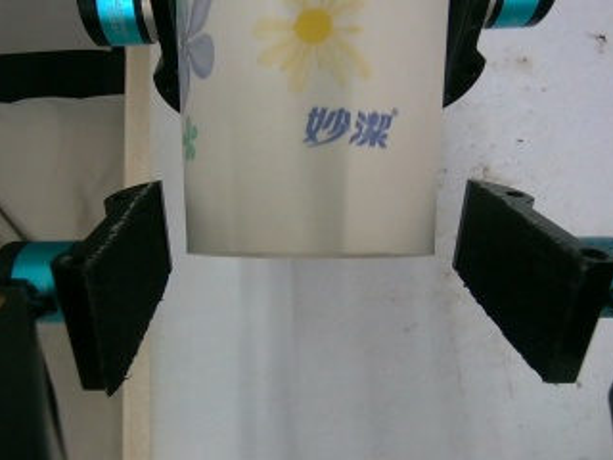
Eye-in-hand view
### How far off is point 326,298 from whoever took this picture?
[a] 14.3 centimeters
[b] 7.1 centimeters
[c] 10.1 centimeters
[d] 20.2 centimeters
d

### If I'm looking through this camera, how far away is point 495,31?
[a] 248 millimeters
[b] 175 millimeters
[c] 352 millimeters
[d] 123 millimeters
a

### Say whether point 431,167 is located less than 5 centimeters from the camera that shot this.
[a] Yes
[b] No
b

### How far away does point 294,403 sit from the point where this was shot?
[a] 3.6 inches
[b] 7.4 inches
b

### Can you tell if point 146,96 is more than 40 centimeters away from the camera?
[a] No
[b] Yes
a

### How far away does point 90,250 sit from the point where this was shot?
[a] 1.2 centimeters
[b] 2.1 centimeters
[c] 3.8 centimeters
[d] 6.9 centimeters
d

